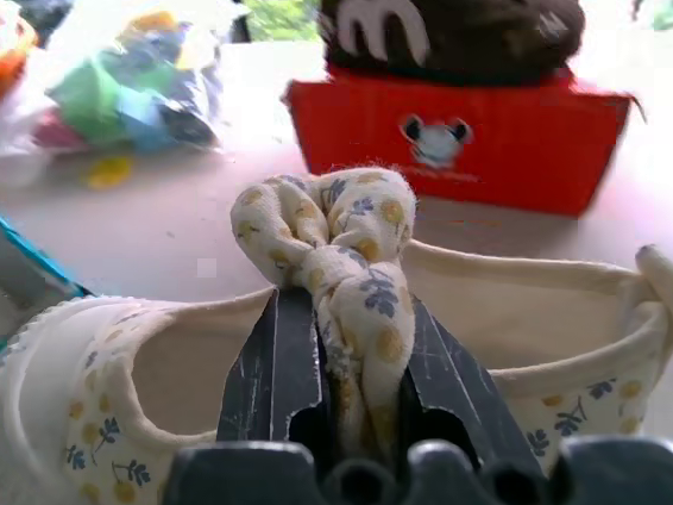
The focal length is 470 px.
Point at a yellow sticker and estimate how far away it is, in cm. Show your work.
Pixel: (112, 170)
Endpoints: (89, 177), (131, 168)
Size in pixels = √((131 − 89)² + (177 − 168)²) = 43 px
Actual size ≈ 3.5 cm
Depth = focal length × actual size ÷ size in pixels = 470 × 3.5 ÷ 43 = 38.3 cm
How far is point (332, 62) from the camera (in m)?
0.30
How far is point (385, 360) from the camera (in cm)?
6.6
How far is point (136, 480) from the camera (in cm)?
12.3
